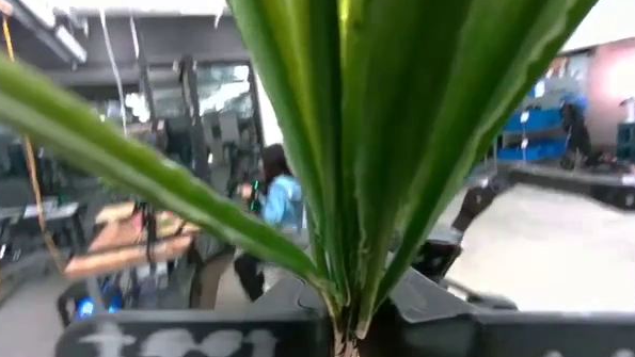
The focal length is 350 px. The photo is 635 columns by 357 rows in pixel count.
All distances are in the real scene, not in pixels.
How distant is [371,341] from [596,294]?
10.456 ft

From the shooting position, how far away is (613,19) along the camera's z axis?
433.2cm

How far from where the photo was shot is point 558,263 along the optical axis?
9.548 ft

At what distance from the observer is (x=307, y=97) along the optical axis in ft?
0.20

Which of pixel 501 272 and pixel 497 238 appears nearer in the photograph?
pixel 501 272

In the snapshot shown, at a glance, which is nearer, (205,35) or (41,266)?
(41,266)

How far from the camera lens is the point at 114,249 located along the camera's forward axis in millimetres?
1803

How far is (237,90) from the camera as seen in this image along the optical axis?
4.65 m

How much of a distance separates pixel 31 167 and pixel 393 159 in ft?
15.16

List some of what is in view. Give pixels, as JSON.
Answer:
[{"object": "person", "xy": [278, 197]}, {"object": "stem", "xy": [343, 336]}]

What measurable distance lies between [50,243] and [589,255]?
199.36 inches

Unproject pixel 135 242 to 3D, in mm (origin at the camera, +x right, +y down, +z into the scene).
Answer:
(-1003, 352, 1865)

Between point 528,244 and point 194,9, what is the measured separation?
4575mm

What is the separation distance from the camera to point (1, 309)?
2.92m

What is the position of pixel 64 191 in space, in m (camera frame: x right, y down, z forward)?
(-2.684, 0.135, 3.584)

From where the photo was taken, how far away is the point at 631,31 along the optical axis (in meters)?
4.25

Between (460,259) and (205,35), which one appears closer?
(460,259)

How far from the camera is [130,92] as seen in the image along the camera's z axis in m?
4.23
